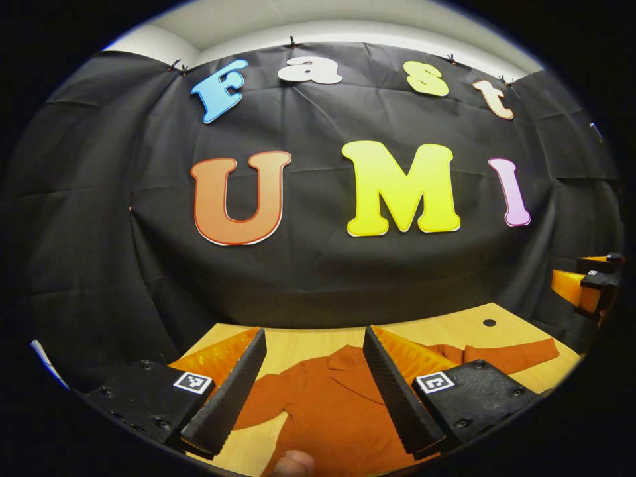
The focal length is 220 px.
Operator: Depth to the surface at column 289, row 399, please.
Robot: 309 mm
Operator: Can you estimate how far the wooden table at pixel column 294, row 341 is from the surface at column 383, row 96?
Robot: 933 mm
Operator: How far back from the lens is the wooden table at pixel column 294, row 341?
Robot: 541 mm
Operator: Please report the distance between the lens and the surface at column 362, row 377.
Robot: 369 mm
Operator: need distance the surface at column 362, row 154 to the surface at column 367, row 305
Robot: 489 mm
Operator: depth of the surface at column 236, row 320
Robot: 609 mm
